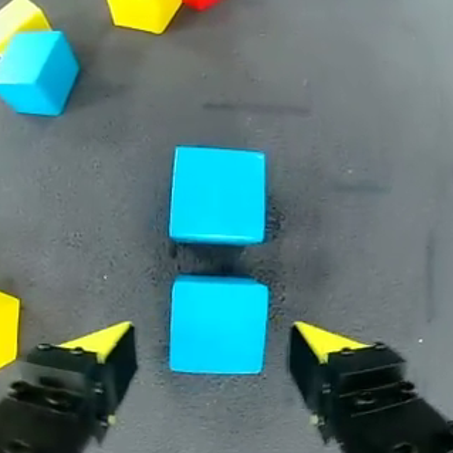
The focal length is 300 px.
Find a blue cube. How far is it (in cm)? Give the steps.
Location: (219, 314)
Edge pixels: (170, 323), (265, 327)
Span in pixels = √((265 - 170)² + (327 - 323)²) = 95 px
Real span ≈ 2.9 cm
Distance from the camera = focal length × real span / span in pixels = 300 × 2.9 / 95 = 9.2 cm
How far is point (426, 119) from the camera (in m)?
0.144
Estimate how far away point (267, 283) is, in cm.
12.2
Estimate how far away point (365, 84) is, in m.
0.142
